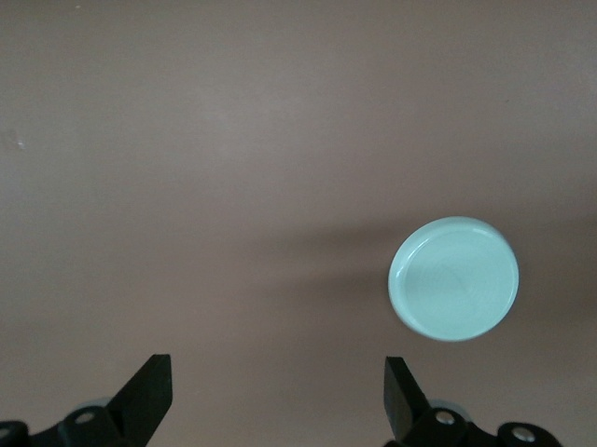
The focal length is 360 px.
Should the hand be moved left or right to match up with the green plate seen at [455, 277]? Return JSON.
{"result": "right"}
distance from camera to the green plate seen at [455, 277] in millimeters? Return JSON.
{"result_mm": 494}
